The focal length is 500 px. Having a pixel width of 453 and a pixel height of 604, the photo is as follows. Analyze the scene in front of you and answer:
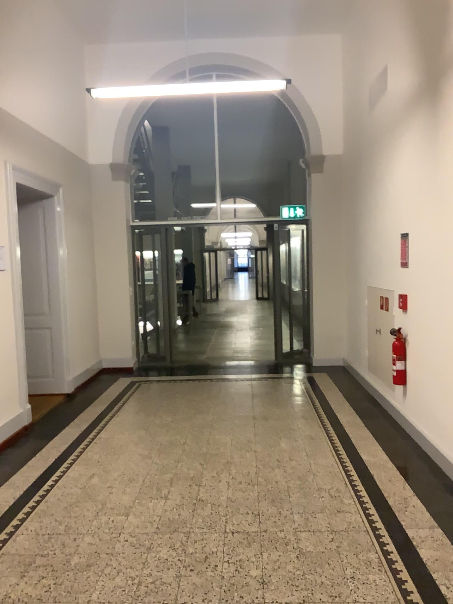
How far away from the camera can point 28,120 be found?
15.7ft

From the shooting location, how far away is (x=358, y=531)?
280cm

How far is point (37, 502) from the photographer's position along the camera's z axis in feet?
10.6

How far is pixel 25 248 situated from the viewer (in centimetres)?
497

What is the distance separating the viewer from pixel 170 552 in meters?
2.67

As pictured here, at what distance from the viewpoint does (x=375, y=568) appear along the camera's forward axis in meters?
2.47

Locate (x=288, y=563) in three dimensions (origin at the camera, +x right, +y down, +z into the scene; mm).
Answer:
(314, 1352, 2537)

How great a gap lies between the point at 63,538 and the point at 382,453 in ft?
7.85

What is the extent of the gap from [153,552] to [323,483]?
1.28 m

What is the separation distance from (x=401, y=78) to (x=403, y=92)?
12 centimetres

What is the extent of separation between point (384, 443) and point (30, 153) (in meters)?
4.17

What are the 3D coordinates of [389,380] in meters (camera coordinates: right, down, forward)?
(1.56, 0.80, 4.78)

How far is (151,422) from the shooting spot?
480 cm

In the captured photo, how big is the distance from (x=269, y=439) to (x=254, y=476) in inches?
30.1

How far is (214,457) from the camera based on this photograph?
3.91 metres

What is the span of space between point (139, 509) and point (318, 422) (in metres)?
2.10

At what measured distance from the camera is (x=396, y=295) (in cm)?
458

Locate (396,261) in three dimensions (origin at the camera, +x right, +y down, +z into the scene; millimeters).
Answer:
(1545, -303, 4555)
